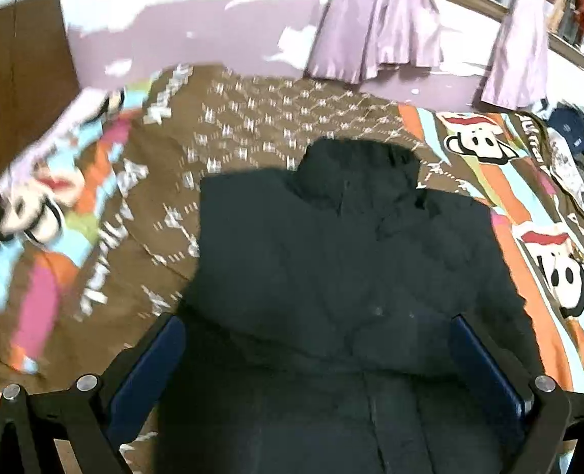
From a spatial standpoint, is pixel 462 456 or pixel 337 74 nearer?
pixel 462 456

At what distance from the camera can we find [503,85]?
95.4cm

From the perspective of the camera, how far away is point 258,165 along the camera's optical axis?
0.584m

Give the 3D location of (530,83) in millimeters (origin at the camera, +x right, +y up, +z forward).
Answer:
(1017, 659, 921)

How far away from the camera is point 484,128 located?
3.104 ft

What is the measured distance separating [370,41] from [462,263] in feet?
2.639

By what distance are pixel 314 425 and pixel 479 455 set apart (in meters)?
0.192

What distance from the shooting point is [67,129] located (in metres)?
0.783

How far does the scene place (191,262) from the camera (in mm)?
424

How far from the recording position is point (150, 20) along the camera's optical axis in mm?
836

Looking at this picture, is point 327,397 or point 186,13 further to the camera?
point 186,13

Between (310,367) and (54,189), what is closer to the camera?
(310,367)

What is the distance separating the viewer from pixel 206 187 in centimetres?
46.9

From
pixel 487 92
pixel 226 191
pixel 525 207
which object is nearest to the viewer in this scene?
pixel 226 191

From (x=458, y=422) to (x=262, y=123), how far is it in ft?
2.468

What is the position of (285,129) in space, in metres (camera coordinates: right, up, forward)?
(-0.019, 0.280, 0.778)

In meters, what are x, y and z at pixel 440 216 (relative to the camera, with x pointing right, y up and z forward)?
(0.259, 0.034, 0.499)

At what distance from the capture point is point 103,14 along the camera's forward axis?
77.4 cm

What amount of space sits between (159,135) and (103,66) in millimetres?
667

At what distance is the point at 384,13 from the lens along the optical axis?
2.605ft

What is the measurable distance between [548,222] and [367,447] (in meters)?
0.812

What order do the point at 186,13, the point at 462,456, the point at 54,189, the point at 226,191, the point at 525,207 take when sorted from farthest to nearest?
the point at 186,13
the point at 525,207
the point at 54,189
the point at 226,191
the point at 462,456

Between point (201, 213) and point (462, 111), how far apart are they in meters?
1.232
